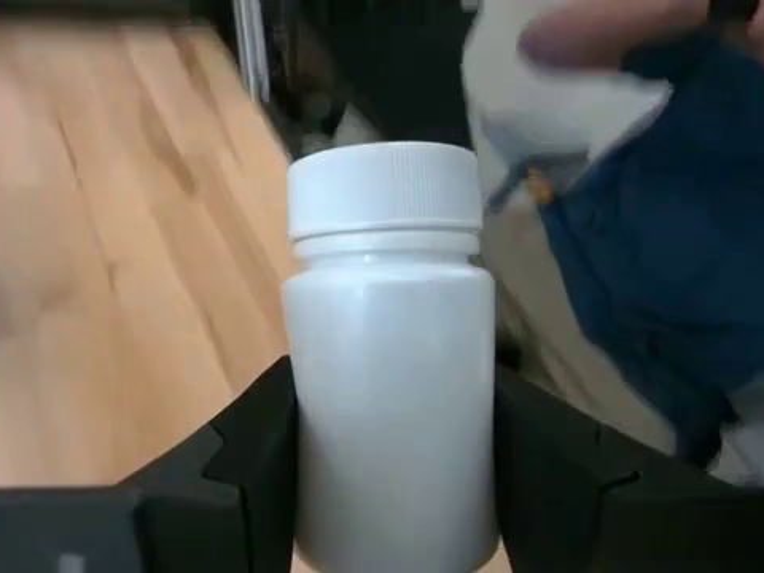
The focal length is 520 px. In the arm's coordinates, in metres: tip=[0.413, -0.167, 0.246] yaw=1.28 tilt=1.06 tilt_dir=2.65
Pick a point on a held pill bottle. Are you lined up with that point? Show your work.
Held pill bottle: at (389, 366)
Where the gripper would land if lowered straight down: (389, 381)
Offset right in the picture ≈ -0.013 m
Offset up in the picture ≈ -0.013 m (measured in the arm's xy plane; from this camera angle, the point appears above the landing spot)
Picture right, in the arm's axes = (cos(yaw), sin(yaw)) = (cos(1.28), sin(1.28)) = (0.287, 0.958)
Picture up, in the arm's axes = (-sin(yaw), cos(yaw)) = (-0.958, 0.287)
Move = offset right × picture right + offset up × picture up = -0.013 × (0.287, 0.958) + (-0.013) × (-0.958, 0.287) = (0.009, -0.016) m
Goal = tip + move = (0.413, -0.167) + (0.009, -0.016) = (0.422, -0.183) m
Length of the move = √(0.009² + (-0.016)²) = 0.018 m
Lined up (within 0.02 m)? 0.018 < 0.02, so yes
